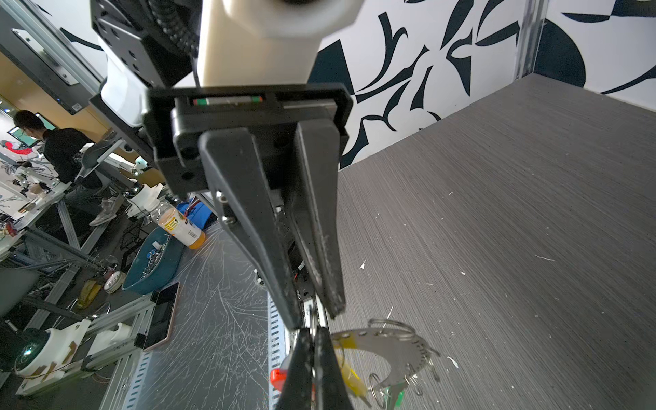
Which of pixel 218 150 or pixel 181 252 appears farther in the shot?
pixel 181 252

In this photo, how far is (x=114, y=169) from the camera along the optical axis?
1.047 meters

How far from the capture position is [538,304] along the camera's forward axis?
332 mm

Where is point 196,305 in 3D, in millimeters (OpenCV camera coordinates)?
(-307, 242, 609)

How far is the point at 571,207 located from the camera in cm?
39.1

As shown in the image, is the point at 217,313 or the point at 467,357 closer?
the point at 467,357

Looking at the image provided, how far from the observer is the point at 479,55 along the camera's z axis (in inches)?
25.19

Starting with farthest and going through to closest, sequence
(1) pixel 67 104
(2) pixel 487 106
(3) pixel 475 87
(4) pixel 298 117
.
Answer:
1. (3) pixel 475 87
2. (2) pixel 487 106
3. (1) pixel 67 104
4. (4) pixel 298 117

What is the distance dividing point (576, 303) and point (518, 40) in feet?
2.193

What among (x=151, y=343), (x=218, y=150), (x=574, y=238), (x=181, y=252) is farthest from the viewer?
(x=181, y=252)

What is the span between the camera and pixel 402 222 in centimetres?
51.0

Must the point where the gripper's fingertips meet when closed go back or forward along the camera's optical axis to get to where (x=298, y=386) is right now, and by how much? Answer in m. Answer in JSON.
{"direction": "back", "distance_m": 0.031}

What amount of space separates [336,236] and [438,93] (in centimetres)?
77.0

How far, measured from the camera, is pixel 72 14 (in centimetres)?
46.4

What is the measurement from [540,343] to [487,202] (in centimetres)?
23.7

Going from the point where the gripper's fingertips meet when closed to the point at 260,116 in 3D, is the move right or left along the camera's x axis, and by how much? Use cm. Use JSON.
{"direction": "left", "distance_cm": 2.4}

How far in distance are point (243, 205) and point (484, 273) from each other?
0.441 metres

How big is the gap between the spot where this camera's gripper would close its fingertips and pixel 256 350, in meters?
0.443

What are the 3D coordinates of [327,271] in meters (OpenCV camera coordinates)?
(0.006, 0.025, 0.098)

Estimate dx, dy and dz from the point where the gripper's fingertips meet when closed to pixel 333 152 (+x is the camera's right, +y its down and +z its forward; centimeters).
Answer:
(1.1, -7.6, 1.9)

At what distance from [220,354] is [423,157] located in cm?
65.1

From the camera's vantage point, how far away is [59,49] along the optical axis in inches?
18.91

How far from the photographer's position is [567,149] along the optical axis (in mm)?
456

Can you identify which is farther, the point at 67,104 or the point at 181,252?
the point at 181,252

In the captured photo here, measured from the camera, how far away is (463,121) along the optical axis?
0.626 metres

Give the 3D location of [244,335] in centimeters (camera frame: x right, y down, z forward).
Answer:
(-14.6, 25.8, 49.4)

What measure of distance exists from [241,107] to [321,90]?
4.7 centimetres
